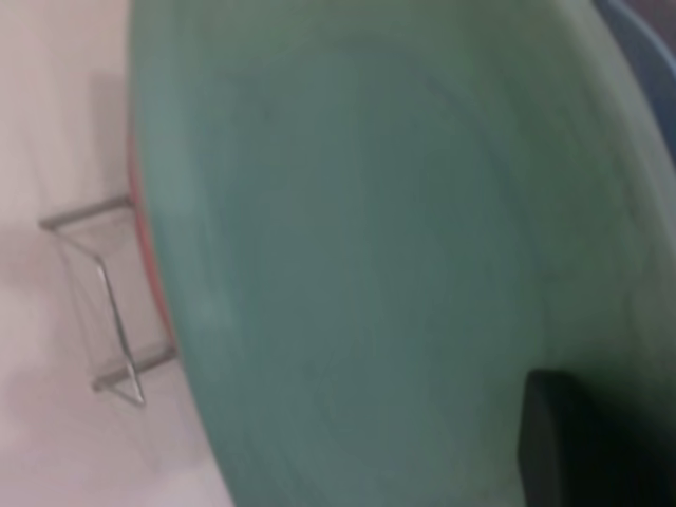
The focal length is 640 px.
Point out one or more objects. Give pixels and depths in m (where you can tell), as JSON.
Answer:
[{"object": "rack", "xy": [111, 306], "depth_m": 0.340}, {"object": "green plate", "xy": [369, 243]}]

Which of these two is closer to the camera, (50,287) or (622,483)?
(622,483)

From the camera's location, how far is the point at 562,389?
0.12 metres

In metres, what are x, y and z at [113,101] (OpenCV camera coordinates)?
(-0.114, -0.082, 0.338)

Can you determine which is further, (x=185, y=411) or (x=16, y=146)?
(x=185, y=411)

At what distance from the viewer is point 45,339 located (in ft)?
1.06

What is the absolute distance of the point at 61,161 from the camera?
12.86 inches

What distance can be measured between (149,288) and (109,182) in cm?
6.0

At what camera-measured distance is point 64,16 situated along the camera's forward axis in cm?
32.6

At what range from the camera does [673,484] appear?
0.10 meters

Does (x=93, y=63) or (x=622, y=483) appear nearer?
(x=622, y=483)

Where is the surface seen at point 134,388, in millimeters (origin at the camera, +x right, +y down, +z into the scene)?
(-106, 70, 348)

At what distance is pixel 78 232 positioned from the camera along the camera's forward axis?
331mm

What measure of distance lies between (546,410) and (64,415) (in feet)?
0.94

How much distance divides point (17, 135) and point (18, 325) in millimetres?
93

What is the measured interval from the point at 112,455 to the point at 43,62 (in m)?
0.20

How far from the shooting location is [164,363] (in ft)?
1.16

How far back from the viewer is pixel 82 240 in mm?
333
